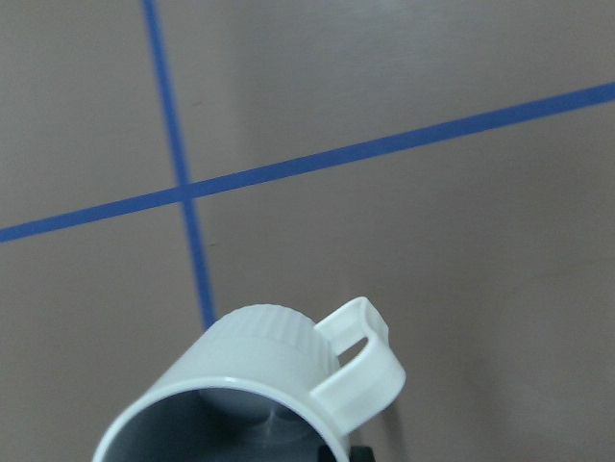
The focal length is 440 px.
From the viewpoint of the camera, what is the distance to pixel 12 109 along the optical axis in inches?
12.90

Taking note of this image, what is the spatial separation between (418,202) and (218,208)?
4.99 inches

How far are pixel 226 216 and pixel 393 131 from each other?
118mm

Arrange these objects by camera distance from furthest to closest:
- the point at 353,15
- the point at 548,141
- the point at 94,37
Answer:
1. the point at 94,37
2. the point at 353,15
3. the point at 548,141

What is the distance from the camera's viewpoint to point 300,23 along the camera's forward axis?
28.0 centimetres

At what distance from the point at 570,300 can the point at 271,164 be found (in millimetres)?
190

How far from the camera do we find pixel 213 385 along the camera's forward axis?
0.133 m

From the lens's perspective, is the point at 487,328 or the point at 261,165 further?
the point at 261,165

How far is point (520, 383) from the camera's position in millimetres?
250

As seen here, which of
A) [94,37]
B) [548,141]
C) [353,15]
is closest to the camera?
[548,141]

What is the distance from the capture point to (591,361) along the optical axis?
0.794ft

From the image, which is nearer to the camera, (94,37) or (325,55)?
(325,55)

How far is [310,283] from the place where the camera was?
10.89 inches

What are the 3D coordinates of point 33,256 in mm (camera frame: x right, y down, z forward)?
(-200, 20, 322)

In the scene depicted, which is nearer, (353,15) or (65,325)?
(353,15)

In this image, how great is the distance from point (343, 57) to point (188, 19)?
10.9cm

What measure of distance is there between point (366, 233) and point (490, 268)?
7.3 centimetres

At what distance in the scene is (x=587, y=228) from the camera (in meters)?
0.243

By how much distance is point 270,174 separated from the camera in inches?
11.14

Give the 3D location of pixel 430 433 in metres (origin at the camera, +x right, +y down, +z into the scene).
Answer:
(0.071, 0.119, 0.259)

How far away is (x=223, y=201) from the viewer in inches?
11.40

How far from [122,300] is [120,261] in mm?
27

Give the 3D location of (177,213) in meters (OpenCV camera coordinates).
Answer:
(-0.088, -0.011, 0.297)
